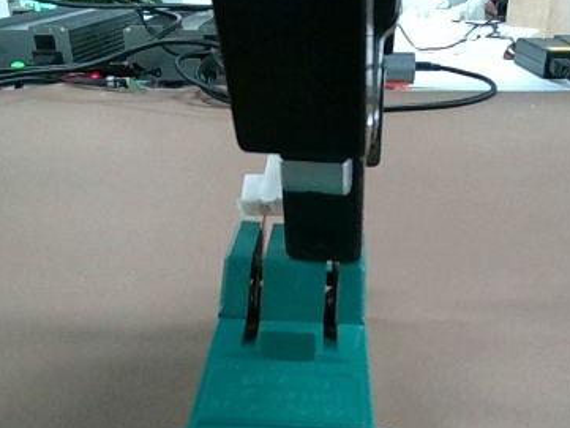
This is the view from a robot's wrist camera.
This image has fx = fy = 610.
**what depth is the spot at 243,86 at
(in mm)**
119 millimeters or so.

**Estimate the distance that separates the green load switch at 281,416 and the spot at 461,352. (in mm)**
My estimate is 96 millimeters.

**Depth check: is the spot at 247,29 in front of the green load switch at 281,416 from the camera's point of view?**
Yes

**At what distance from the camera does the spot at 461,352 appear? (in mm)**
Close to 209 millimeters.

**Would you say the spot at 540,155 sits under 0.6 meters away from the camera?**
Yes

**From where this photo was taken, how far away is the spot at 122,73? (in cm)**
It's about 63.8 centimeters away.

